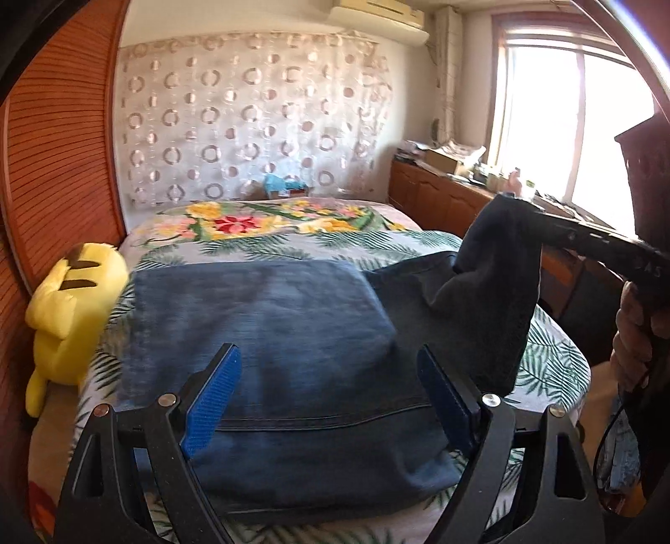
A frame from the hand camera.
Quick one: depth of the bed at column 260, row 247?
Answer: Approximately 16.9 inches.
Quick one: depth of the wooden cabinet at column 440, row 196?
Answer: Approximately 67.0 inches.
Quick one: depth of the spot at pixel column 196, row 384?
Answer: Approximately 3.0 inches.
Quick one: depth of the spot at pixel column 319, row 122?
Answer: Approximately 70.6 inches.
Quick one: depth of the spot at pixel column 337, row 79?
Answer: Approximately 63.4 inches.
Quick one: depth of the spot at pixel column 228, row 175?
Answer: Approximately 71.9 inches.
